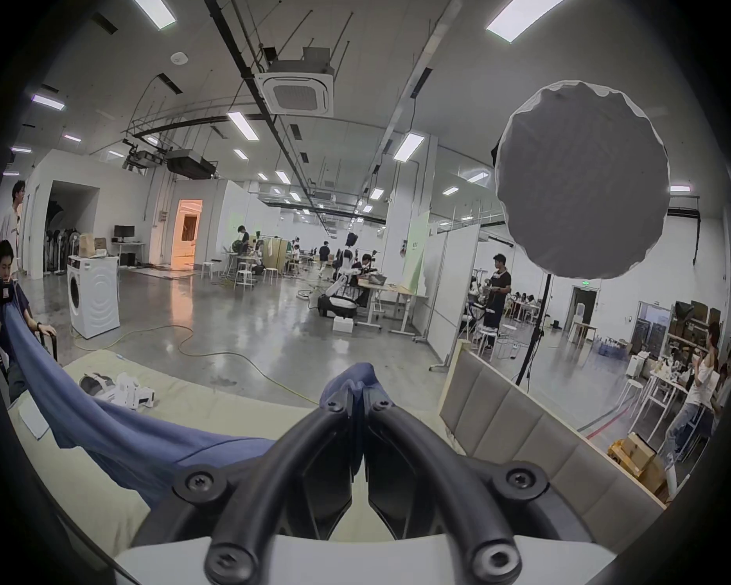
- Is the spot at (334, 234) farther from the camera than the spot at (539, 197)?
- Yes
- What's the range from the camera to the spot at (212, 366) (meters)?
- Looks like 1.64m.
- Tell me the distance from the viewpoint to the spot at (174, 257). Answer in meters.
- I'd estimate 5.17m.
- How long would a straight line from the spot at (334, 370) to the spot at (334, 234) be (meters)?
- roughly 5.56m
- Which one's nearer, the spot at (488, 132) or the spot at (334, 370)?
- The closer one is the spot at (334, 370).
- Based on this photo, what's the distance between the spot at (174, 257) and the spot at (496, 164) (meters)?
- 7.86m or so.
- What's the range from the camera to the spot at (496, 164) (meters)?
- 0.60m or so.
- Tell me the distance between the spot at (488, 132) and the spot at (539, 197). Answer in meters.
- That's roughly 5.22m.
